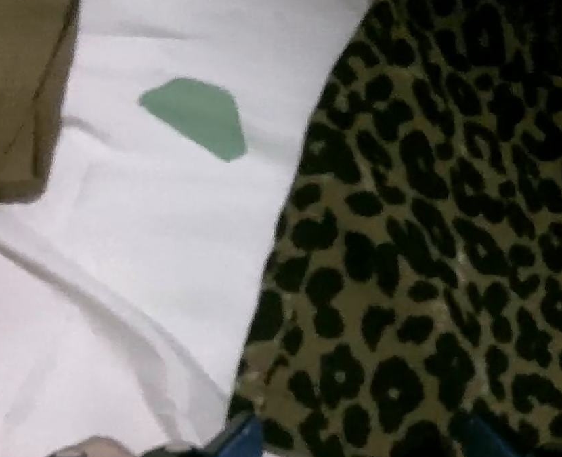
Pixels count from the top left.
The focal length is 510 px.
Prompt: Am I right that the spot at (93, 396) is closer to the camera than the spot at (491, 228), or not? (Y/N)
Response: Y

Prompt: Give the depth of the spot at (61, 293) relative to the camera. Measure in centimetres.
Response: roughly 19.3 cm

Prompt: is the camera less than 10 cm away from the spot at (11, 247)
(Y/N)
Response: N

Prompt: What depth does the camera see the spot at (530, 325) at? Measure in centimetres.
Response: roughly 21.2 cm

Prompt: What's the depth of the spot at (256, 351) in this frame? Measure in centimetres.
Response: roughly 19.0 cm

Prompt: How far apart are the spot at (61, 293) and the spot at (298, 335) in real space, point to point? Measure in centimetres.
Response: roughly 10.0 cm

